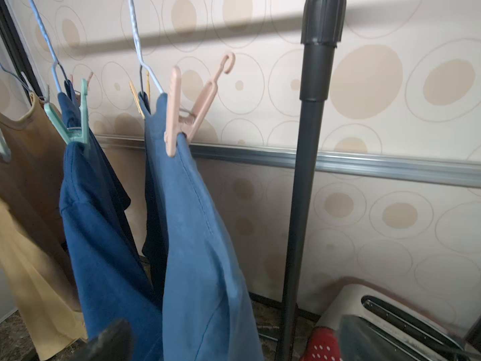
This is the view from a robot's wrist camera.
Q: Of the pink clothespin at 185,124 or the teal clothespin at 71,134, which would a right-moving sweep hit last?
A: the pink clothespin
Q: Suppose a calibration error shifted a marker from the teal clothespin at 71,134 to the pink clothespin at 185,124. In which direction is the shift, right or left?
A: right
